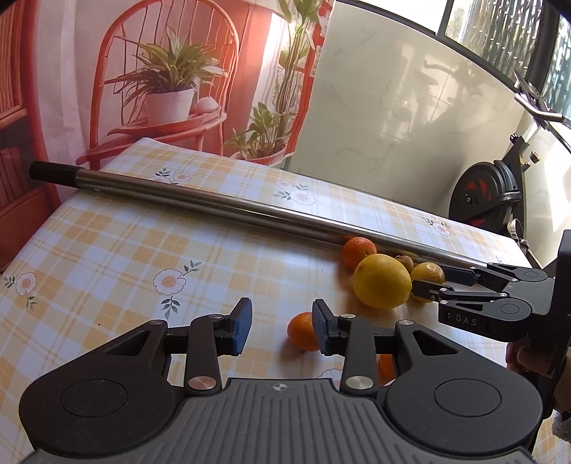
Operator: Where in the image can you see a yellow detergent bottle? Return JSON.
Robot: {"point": null}
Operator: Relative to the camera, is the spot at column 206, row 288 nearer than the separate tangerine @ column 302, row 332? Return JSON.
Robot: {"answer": false}
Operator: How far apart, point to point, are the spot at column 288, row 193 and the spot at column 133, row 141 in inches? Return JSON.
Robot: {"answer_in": 15.8}
